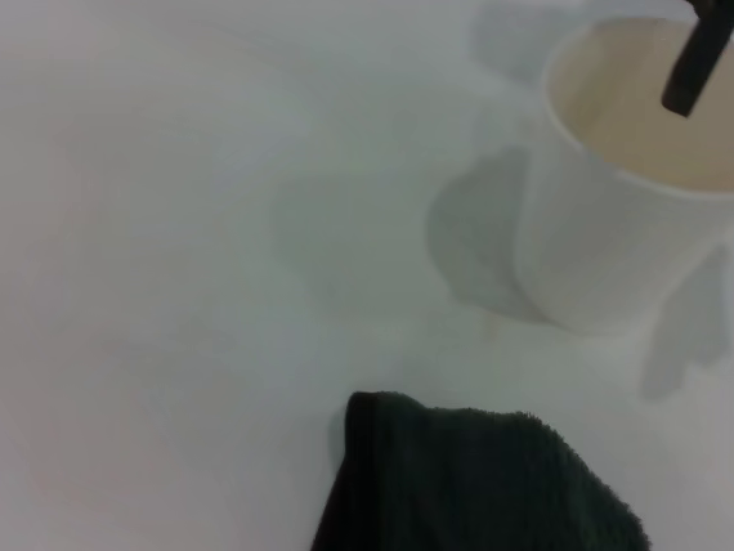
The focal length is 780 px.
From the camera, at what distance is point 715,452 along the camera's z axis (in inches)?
9.74

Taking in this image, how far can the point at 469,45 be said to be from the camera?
0.35 m

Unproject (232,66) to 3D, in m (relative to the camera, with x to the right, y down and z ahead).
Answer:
(-0.056, -0.087, 0.330)

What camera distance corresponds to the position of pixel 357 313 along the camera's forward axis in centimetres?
26.5

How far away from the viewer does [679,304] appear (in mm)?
280

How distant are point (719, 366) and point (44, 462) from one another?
21.6 centimetres

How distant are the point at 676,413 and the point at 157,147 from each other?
20.7 centimetres

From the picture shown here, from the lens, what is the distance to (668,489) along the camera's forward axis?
0.783 ft

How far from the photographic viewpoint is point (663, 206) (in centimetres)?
20.3

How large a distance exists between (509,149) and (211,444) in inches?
6.56

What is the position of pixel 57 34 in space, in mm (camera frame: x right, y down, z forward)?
(-129, -100, 332)

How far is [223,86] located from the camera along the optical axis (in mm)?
323

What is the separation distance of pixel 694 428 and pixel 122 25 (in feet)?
0.90

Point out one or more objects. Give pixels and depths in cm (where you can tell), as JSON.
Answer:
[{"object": "paper cup", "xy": [623, 233], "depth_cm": 21.8}, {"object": "rag", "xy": [480, 505]}]

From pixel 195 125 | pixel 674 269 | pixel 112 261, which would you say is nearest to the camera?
pixel 674 269

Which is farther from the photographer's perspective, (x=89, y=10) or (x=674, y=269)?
(x=89, y=10)

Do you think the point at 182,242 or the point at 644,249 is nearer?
the point at 644,249

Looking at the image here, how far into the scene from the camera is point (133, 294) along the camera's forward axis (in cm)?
26.2
